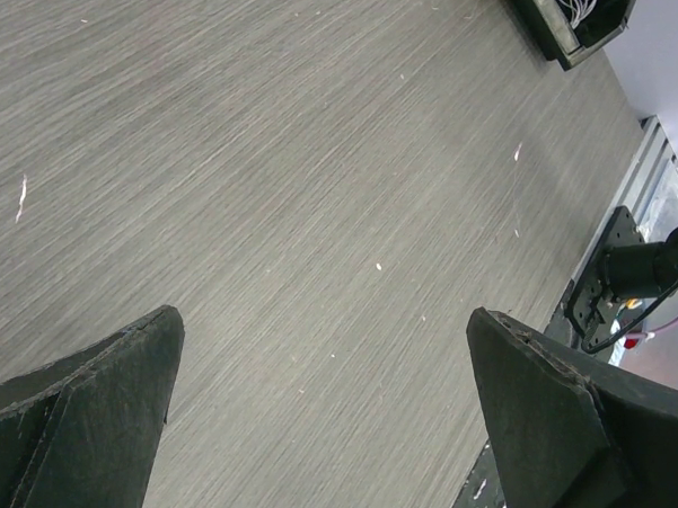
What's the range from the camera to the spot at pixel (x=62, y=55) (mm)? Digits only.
277
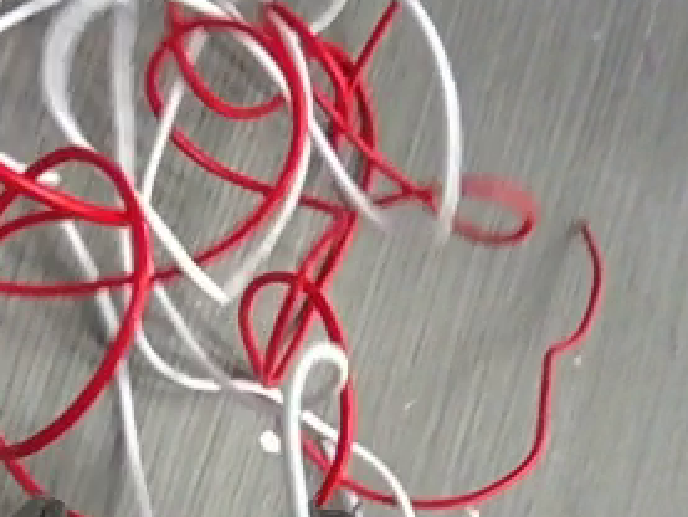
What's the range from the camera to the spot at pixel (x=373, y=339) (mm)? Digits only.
216
